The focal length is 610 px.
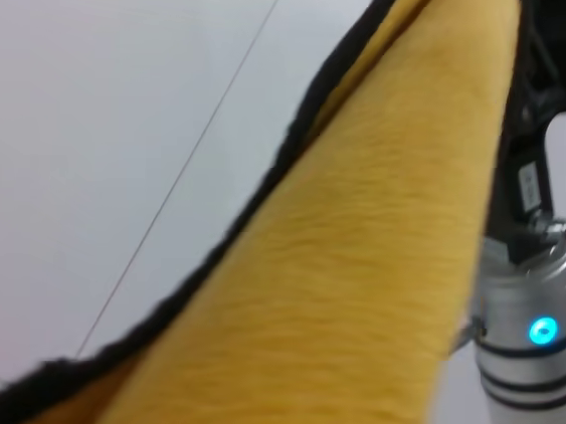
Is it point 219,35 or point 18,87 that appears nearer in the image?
point 18,87

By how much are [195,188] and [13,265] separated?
0.18 meters

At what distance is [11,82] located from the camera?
14.97 inches

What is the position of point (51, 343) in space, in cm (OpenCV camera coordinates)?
(-16.6, 9.5, 44.3)

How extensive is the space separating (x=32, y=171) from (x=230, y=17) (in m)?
0.23

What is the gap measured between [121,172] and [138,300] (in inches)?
4.45

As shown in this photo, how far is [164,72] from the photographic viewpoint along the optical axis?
1.595 feet

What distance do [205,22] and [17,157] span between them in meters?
0.20

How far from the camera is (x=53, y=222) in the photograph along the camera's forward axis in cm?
42.9

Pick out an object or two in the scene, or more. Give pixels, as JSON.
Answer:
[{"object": "towel", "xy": [348, 277]}]

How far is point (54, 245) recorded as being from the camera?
43.4 cm

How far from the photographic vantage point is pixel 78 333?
0.46 m

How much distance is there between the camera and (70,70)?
0.41 metres

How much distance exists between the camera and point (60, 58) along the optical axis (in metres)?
0.41

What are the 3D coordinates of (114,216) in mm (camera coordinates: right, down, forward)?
(-130, 4, 474)

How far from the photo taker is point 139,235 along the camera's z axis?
0.50 meters
